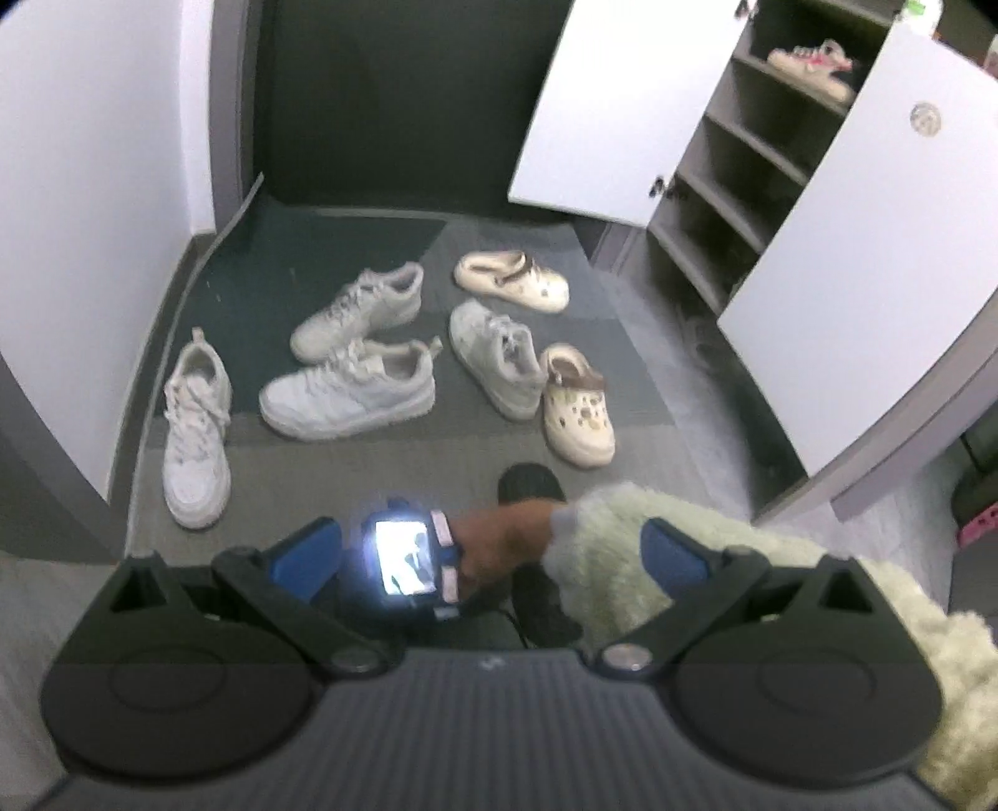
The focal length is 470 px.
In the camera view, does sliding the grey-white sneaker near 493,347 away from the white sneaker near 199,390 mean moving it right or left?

right

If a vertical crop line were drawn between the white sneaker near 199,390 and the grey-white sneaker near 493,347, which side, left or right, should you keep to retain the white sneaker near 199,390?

left

